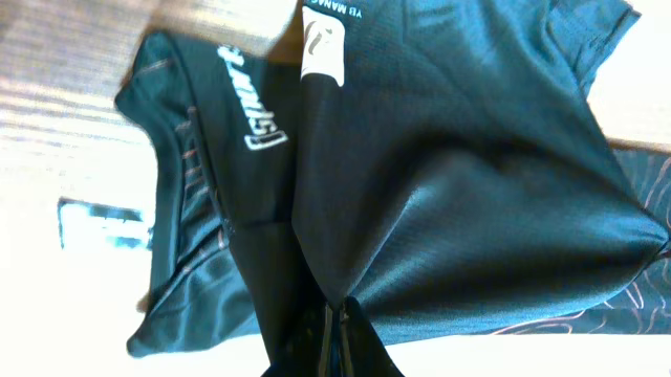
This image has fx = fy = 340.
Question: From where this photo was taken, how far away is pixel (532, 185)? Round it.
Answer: 8 in

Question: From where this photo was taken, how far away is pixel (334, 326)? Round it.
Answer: 3 in

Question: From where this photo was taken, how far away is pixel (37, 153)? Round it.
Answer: 6 in

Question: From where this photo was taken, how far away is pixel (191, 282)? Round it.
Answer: 8 in

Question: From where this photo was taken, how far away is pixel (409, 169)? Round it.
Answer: 7 in

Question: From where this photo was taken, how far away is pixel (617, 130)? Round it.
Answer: 9 in

